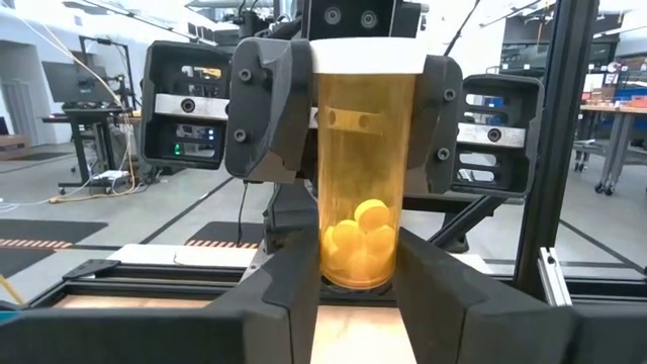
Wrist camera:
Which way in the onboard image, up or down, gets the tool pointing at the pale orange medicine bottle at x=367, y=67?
up
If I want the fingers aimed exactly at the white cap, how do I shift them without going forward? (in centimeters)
1 cm left and 6 cm up
